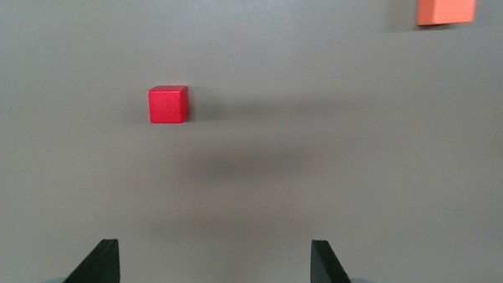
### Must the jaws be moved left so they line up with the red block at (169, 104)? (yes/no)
Yes

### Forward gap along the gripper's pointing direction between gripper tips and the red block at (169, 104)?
30.6 centimetres along the approach axis.

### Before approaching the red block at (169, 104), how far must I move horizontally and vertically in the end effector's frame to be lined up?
Move the gripper 8.5 centimetres to the left and 6.3 centimetres up.

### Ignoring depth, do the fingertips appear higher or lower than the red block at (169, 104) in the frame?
The fingertips are lower in the frame.

